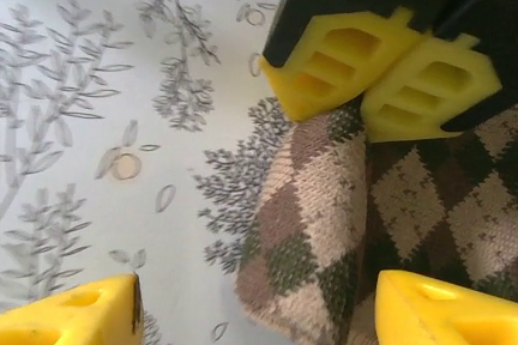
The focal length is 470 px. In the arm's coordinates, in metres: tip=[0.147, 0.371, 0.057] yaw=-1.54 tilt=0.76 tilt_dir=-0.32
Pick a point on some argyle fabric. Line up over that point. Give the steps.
Argyle fabric: at (497, 209)
Spot straight below the gripper: (211, 282)
Gap right in the picture ≈ 0.089 m
Gap up in the picture ≈ 0.019 m
Picture right, in the arm's axes = (cos(yaw), sin(yaw)) = (cos(-1.54), sin(-1.54)) = (0.031, -1.000)
Picture up, in the arm's axes = (-sin(yaw), cos(yaw)) = (1.000, 0.031)
Move = gap right × picture right + gap up × picture up = 0.089 × (0.031, -1.000) + 0.019 × (1.000, 0.031) = (0.022, -0.088) m
Goal = tip + move = (0.147, 0.371) + (0.022, -0.088) = (0.169, 0.283) m
Distance to move = √(0.022² + (-0.088)²) = 0.091 m
Lined up before moving (within 0.02 m)? 0.091 ≥ 0.02, so no
